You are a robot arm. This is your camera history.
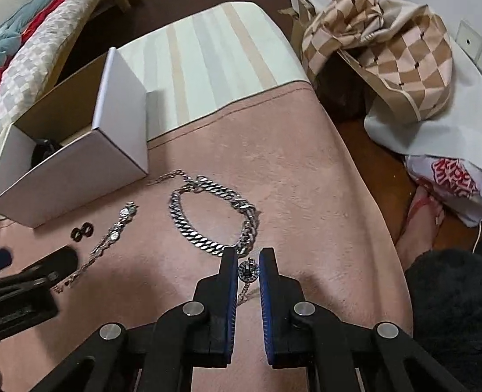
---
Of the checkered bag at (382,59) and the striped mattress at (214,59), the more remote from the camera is the checkered bag.
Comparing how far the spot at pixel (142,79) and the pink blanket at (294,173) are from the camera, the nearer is the pink blanket at (294,173).
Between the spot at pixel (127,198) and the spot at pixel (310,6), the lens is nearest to the spot at pixel (127,198).
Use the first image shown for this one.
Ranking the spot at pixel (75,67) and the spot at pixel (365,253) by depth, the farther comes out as the spot at pixel (75,67).
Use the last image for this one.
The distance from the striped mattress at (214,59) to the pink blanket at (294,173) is 16.7 cm.
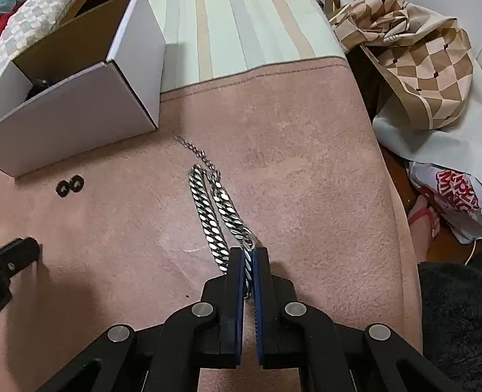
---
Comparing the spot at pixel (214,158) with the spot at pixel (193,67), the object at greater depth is the spot at pixel (193,67).
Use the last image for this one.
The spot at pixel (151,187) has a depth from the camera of 17.1 cm.
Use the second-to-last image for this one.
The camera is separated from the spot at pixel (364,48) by 55.7 cm.
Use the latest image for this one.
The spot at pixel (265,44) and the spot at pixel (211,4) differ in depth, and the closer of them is the spot at pixel (265,44).
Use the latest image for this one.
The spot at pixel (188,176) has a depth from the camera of 16.9 cm.
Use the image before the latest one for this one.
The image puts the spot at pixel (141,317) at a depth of 17.3 cm.
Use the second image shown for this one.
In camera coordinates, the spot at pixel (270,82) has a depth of 18.9 cm.
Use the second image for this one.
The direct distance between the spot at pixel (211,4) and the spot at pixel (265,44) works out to 11.2 cm.
